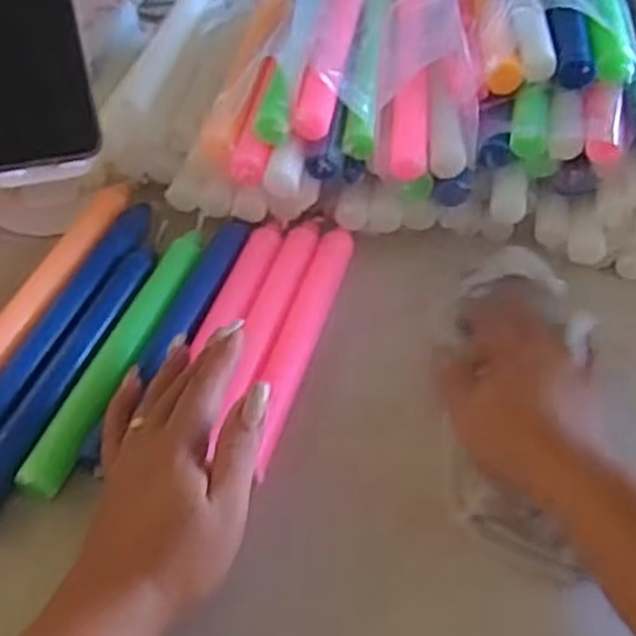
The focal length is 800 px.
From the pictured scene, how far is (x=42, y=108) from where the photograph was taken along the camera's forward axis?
19.94 inches

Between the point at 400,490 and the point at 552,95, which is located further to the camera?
the point at 552,95

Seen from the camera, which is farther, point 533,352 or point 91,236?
point 91,236

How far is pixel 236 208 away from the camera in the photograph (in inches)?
21.67

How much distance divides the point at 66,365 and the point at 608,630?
1.039 feet

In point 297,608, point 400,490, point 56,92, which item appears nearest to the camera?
point 297,608

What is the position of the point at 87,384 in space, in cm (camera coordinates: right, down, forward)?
(-13.1, 3.8, 45.0)

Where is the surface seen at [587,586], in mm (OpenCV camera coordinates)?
(130, 129, 388)

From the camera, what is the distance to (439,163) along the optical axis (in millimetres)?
514

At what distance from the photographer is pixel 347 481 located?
432 mm

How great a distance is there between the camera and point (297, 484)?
427mm

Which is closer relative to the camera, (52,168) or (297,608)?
(297,608)

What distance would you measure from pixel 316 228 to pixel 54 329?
18.7 centimetres

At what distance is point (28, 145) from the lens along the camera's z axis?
506 mm

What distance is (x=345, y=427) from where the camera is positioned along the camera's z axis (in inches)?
17.68

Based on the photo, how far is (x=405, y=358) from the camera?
46.8 centimetres

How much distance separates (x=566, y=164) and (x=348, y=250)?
0.152 meters

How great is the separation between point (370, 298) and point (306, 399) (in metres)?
0.082

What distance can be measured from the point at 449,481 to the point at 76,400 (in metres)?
0.210

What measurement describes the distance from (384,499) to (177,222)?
259 millimetres

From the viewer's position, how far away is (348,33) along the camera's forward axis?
579 millimetres

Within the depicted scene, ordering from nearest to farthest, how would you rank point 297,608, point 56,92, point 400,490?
point 297,608 → point 400,490 → point 56,92

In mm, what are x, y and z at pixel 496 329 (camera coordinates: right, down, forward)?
(105, 7, 474)
